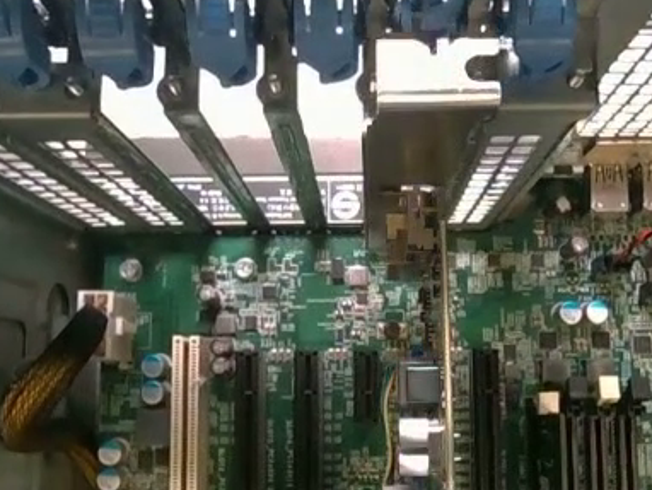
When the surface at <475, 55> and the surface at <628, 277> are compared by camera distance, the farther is the surface at <628, 277>.
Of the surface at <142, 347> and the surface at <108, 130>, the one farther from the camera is the surface at <142, 347>.
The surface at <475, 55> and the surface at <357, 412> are 13.6 cm apart.
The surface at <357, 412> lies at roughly 22.7 cm from the camera.
